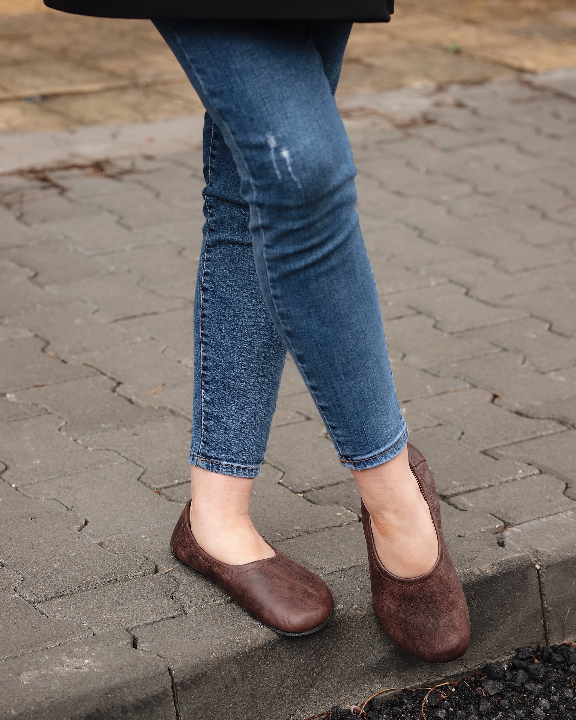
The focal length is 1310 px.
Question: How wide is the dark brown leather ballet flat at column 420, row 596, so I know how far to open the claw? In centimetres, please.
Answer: Just about 8.4 cm.

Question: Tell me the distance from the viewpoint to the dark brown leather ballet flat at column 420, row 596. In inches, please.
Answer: 49.4 in or so.

